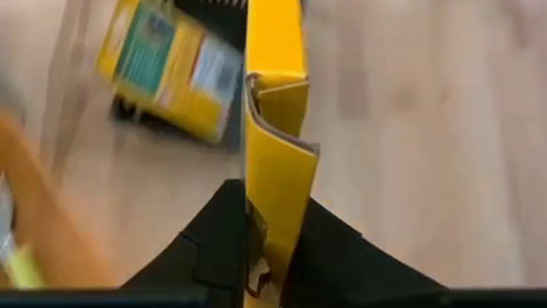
By my estimate, the point at (232, 214) is 85 millimeters from the camera.
By my estimate, the yellow box at (274, 119) is 73 millimeters from the camera.
The depth of the point at (350, 144) is 359 millimeters.
